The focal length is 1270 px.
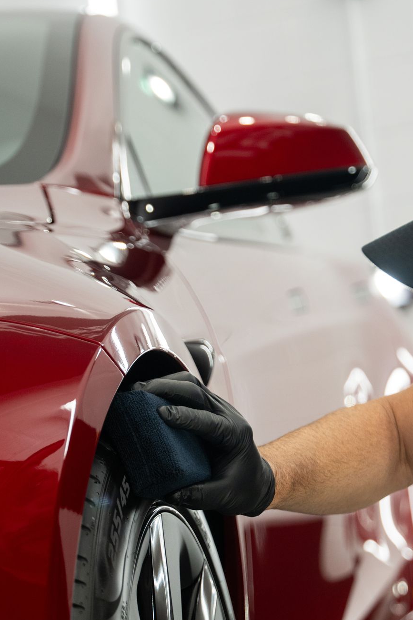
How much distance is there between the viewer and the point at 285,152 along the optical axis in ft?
5.69

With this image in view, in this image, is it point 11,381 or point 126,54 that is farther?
point 126,54

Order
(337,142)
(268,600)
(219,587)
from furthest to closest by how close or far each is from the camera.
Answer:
(337,142) → (268,600) → (219,587)

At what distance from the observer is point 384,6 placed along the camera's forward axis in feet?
14.9

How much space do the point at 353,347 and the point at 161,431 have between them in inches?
46.2

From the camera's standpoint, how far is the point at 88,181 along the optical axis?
151cm

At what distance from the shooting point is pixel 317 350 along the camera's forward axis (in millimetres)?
1880

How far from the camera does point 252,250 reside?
6.19 ft

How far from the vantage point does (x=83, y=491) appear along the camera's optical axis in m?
0.89

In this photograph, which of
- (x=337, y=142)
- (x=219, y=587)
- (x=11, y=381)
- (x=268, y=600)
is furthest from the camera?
(x=337, y=142)

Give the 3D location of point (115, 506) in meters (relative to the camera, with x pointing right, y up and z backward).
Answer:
(-0.07, -0.15, -0.97)

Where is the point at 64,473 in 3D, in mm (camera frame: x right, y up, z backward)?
(-96, -111, -859)

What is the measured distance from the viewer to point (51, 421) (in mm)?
869

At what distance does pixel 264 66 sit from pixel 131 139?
304cm

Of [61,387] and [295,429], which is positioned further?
[295,429]

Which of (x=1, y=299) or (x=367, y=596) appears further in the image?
(x=367, y=596)

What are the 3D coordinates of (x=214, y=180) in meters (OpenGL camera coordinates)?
(0.01, 0.17, -1.69)

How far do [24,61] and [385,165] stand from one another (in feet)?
9.46

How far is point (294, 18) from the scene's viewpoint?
184 inches

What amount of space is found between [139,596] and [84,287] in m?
0.25

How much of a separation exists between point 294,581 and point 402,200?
10.4 ft

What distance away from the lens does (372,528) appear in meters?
2.06

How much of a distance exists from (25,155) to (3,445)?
80 centimetres
